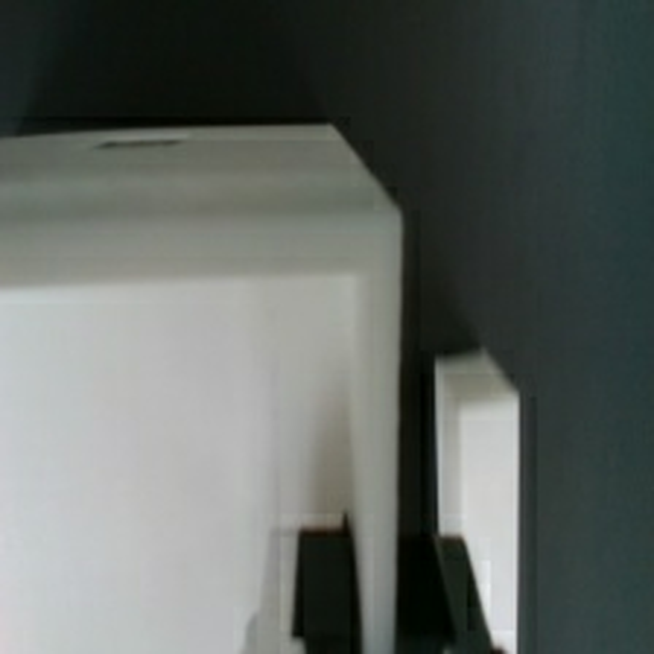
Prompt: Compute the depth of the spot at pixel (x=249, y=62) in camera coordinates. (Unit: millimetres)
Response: That's 167 mm.

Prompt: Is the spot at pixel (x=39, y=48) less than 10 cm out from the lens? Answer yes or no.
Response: no

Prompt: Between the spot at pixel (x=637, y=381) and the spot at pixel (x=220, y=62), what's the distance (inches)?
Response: About 7.3 in.

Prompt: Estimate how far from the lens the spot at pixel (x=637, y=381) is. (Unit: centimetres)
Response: It's 19.6 cm away.

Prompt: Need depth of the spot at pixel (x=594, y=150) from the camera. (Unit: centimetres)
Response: Roughly 18.0 cm.

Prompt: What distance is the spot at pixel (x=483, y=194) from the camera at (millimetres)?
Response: 180 mm.

